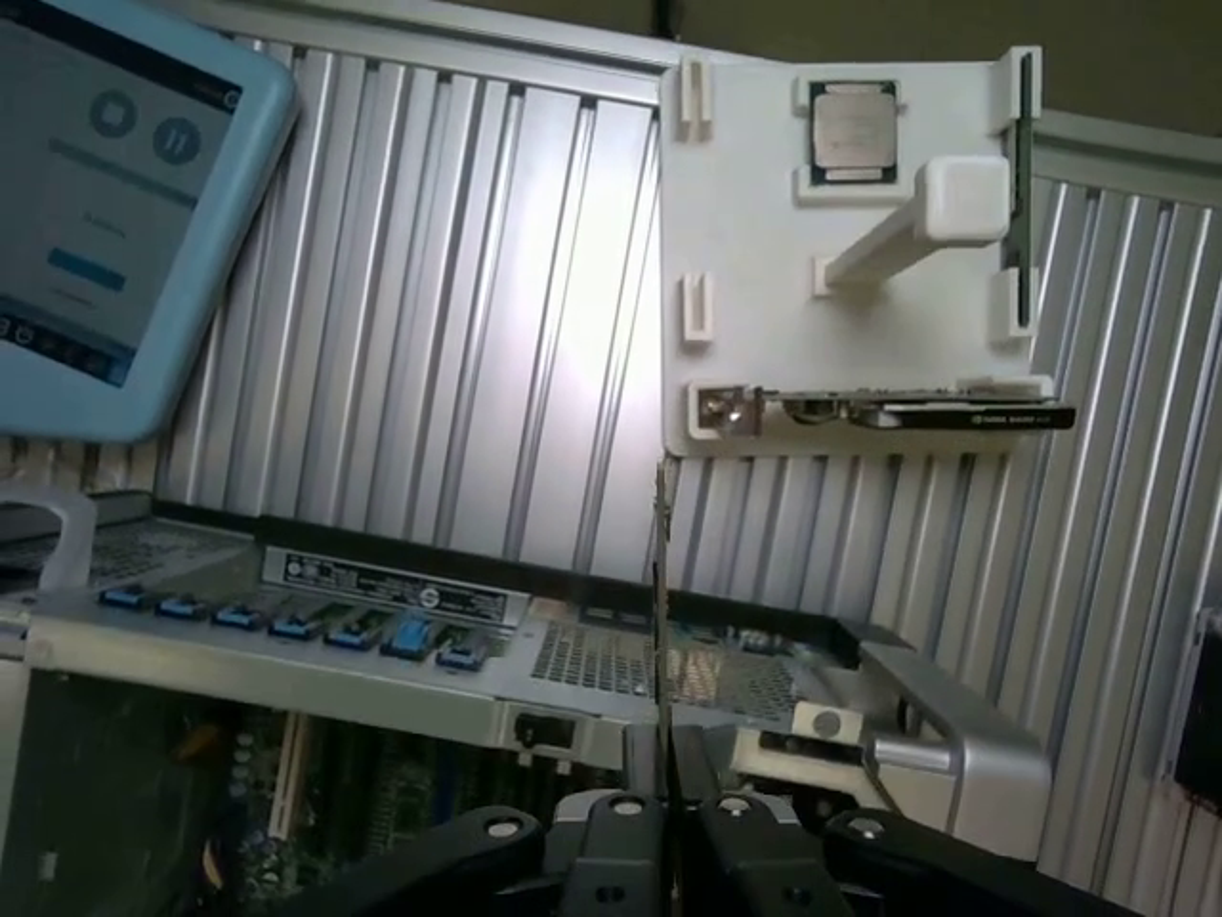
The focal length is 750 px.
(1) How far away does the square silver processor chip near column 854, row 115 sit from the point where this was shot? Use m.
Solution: 0.383
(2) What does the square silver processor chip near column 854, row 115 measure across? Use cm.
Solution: 4.4
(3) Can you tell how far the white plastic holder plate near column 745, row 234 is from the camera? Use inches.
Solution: 15.7
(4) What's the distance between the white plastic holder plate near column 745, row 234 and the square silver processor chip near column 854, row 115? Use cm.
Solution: 7.9
